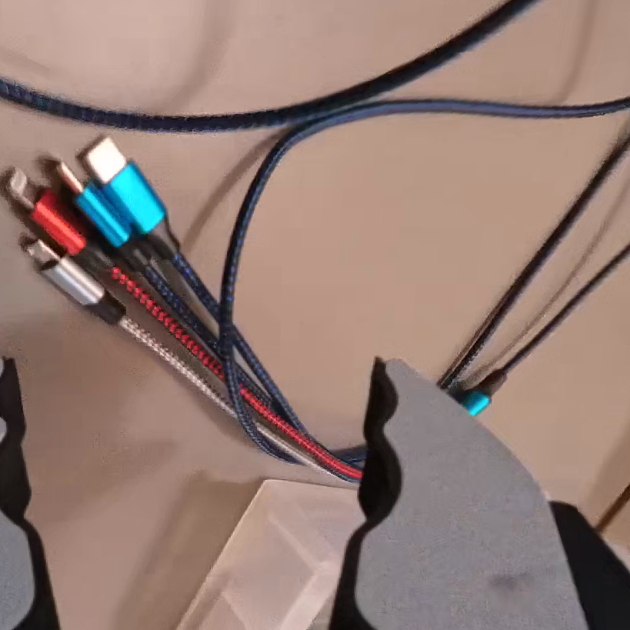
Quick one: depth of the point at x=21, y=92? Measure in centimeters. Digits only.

12.1

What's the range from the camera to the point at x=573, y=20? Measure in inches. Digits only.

8.4

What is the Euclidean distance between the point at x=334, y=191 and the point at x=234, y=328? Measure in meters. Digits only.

0.048

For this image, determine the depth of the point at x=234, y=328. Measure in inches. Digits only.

6.8

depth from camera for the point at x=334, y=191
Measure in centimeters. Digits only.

18.5

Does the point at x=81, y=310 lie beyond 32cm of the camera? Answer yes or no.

no

